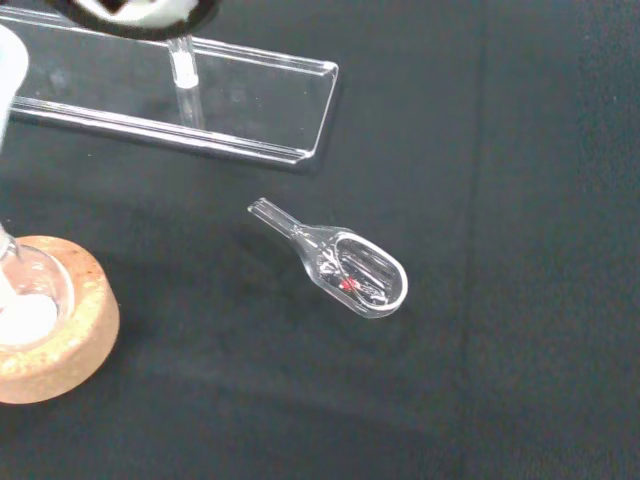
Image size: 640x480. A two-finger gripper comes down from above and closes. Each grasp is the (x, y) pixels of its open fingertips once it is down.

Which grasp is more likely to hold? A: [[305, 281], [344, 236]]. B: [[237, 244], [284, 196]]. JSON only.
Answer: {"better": "A", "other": "off_balance"}

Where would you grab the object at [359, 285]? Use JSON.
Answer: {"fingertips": [[312, 310], [337, 218]]}

